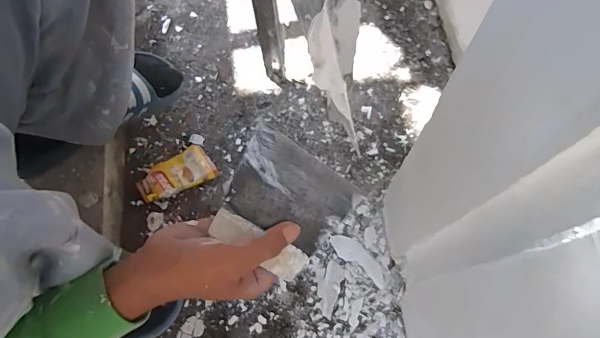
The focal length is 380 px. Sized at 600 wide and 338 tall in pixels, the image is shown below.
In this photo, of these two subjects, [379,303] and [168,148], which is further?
[168,148]

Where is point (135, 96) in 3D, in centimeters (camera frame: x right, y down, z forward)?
(-23.5, -10.4, 55.1)

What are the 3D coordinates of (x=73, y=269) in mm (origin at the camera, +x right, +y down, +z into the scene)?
(-167, 75, 285)

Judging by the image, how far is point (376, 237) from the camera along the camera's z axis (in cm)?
54.4

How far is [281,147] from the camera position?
12.37 inches

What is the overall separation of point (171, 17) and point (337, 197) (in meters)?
0.582

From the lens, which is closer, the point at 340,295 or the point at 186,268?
the point at 186,268

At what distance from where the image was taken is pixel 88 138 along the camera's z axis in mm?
508

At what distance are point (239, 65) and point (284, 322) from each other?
0.438 meters

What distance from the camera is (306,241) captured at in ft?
1.060

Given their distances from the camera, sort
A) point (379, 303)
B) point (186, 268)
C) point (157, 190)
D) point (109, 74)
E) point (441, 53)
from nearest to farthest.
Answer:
point (186, 268) < point (109, 74) < point (379, 303) < point (157, 190) < point (441, 53)

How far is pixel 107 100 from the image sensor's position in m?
0.473

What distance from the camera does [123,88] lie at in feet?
1.535

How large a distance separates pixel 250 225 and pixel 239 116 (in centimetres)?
37.6

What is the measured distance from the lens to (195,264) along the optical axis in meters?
0.282

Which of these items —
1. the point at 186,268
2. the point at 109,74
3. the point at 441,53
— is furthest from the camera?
the point at 441,53

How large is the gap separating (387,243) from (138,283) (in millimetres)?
350

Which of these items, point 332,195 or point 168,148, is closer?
point 332,195

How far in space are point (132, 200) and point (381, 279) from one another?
39.3 cm

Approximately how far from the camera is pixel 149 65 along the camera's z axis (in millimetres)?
591

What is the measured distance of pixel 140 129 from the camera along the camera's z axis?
64.9cm

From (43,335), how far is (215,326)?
0.279 metres

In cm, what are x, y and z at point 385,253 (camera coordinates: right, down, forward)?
(11.9, 11.8, 53.4)
